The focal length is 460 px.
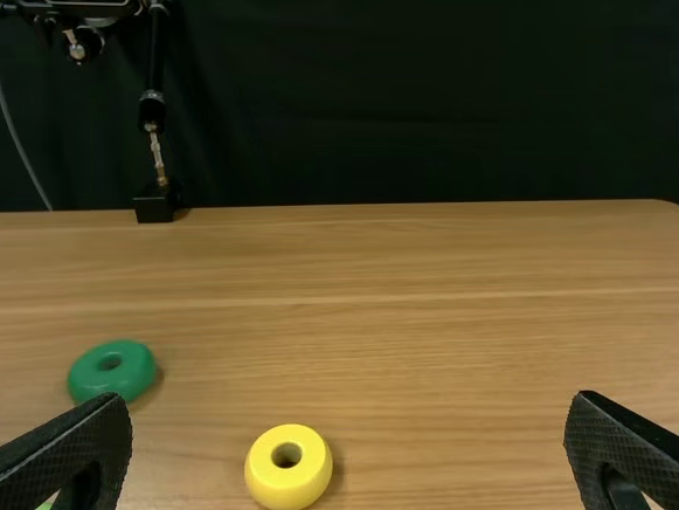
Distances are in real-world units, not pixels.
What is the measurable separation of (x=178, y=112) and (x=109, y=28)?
0.139 meters

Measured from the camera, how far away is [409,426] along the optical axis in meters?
0.297

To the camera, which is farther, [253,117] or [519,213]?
[253,117]

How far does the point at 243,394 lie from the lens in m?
0.323

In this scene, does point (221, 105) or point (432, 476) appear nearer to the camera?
point (432, 476)

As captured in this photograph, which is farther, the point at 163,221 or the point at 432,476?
the point at 163,221

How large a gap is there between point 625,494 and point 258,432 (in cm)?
24.9

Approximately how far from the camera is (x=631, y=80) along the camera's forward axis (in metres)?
0.654

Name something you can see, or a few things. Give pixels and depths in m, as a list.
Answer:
- table [445,322]: 0.394 m

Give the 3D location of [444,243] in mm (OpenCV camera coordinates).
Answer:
(121, -13, 523)

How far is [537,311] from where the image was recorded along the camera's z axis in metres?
0.404

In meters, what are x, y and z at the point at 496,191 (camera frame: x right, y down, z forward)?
(0.255, -0.104, 0.736)

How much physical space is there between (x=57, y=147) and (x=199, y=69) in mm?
248

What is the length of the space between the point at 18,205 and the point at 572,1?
0.896 meters

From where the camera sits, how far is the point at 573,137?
2.274ft

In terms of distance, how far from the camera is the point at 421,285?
44.4 centimetres

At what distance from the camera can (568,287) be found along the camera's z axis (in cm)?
43.8

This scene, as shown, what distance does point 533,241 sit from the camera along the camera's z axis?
525 millimetres
